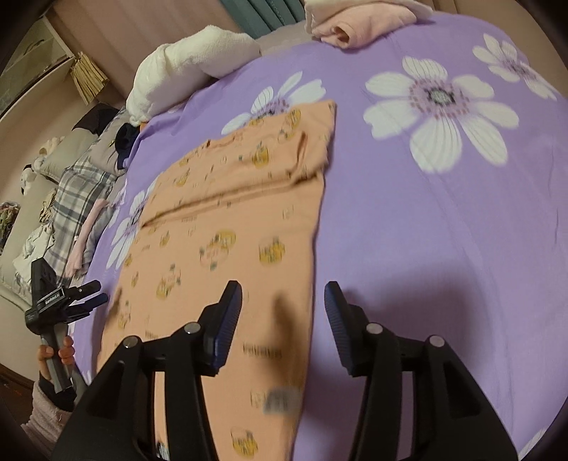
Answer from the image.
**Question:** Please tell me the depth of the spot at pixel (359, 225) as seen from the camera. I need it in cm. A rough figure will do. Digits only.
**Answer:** 16

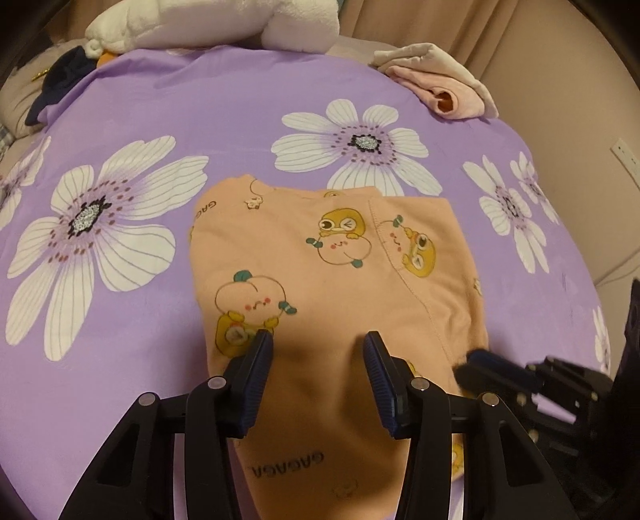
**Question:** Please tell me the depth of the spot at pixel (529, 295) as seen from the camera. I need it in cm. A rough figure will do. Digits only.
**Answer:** 23

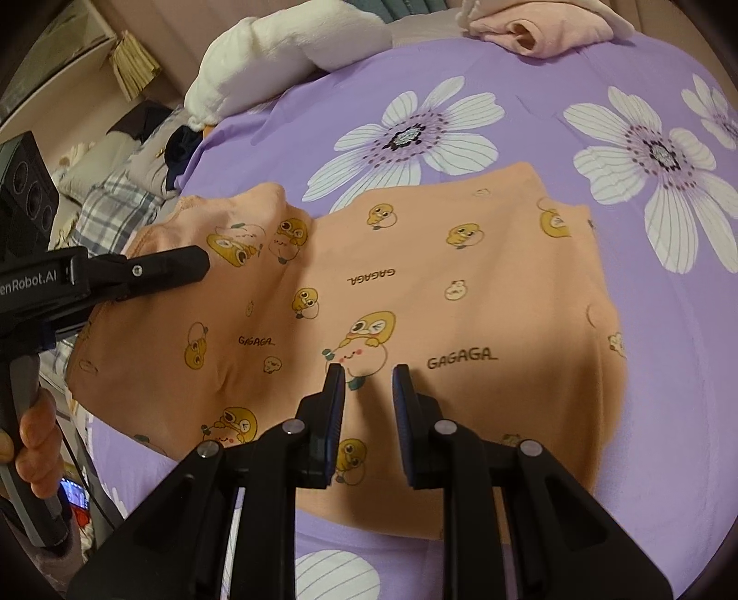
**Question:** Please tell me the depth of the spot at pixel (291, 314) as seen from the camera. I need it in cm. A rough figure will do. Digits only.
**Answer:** 20

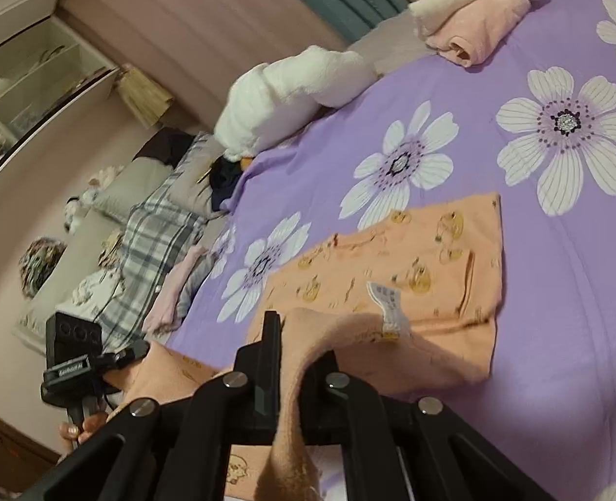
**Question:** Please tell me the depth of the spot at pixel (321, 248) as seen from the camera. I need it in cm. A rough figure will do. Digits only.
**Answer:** 46

